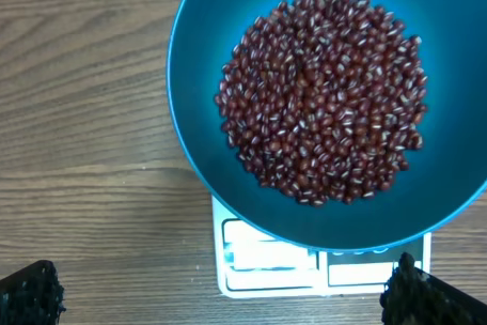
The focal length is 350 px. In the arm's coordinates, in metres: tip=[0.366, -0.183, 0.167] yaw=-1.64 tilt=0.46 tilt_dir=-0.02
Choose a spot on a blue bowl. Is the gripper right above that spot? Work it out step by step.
Blue bowl: at (458, 6)
Going straight down, the gripper lands at: (235, 202)
Gap right in the image ≈ 0.115 m
Gap up in the image ≈ 0.114 m
Image right, in the arm's axes = (cos(yaw), sin(yaw)) = (cos(-1.64), sin(-1.64)) = (-0.069, -0.998)
Image up, in the arm's axes = (-sin(yaw), cos(yaw)) = (0.998, -0.069)
Move = gap right · image right + gap up · image up = 0.115 · (-0.069, -0.998) + 0.114 · (0.998, -0.069) = (0.106, -0.123) m
Goal = tip + move = (0.366, -0.183) + (0.106, -0.123) = (0.472, -0.306) m
Length of the move = √(0.106² + (-0.123)²) = 0.162 m
Lined up (within 0.02 m)? 0.162 ≥ 0.02, so no
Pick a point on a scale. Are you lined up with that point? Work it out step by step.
Scale: at (268, 268)
Going straight down, the gripper lands at: (235, 202)
Gap right in the image ≈ 0.025 m
Gap up in the image ≈ -0.046 m
Image right, in the arm's axes = (cos(yaw), sin(yaw)) = (cos(-1.64), sin(-1.64)) = (-0.069, -0.998)
Image up, in the arm's axes = (-sin(yaw), cos(yaw)) = (0.998, -0.069)
Move = gap right · image right + gap up · image up = 0.025 · (-0.069, -0.998) + (-0.046) · (0.998, -0.069) = (-0.048, -0.022) m
Goal = tip + move = (0.366, -0.183) + (-0.048, -0.022) = (0.318, -0.205) m
Length of the move = √((-0.048)² + (-0.022)²) = 0.053 m
Lined up (within 0.02 m)? 0.053 ≥ 0.02, so no
